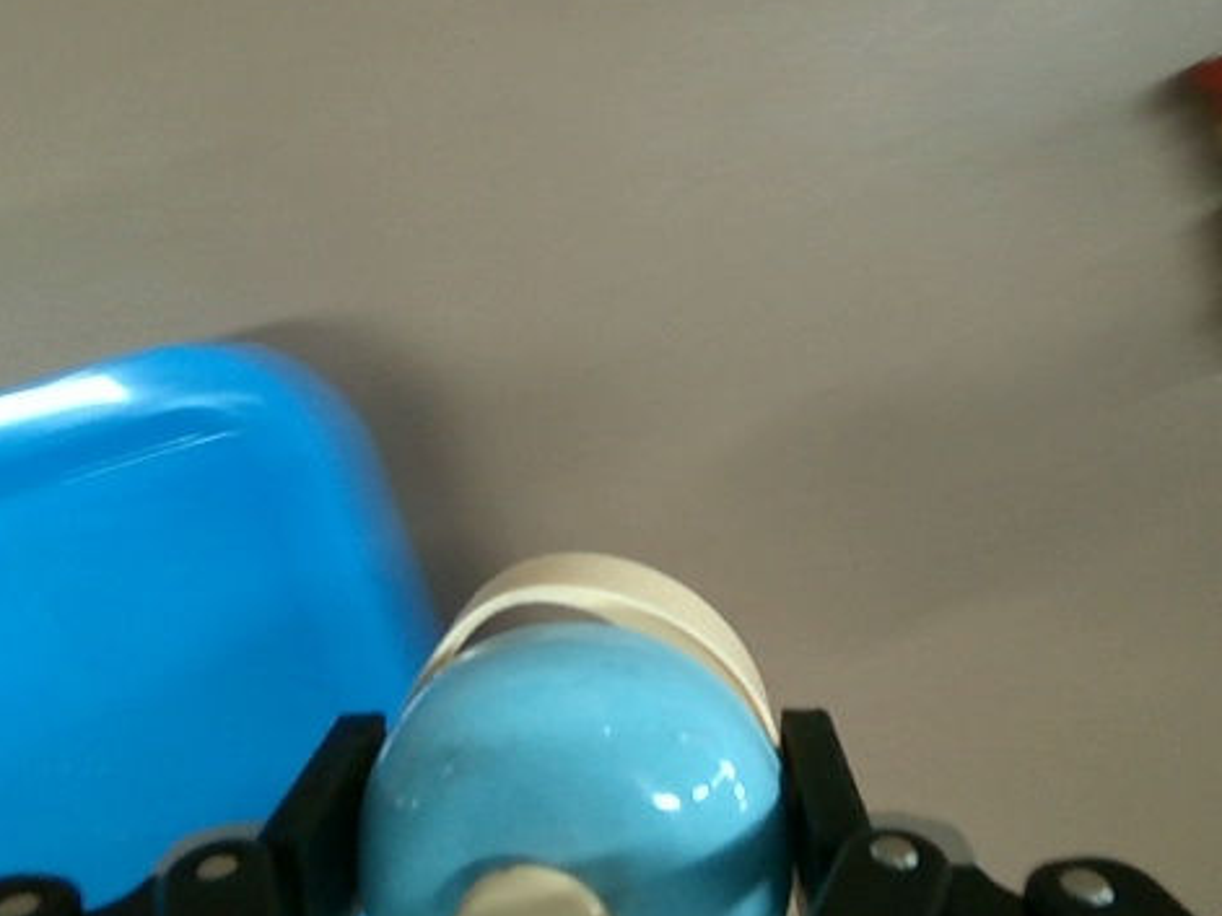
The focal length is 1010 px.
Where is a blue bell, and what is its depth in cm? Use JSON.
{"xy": [579, 803], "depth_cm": 11.8}
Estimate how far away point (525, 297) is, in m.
0.257
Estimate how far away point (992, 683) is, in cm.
27.9
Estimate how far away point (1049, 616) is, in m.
0.278
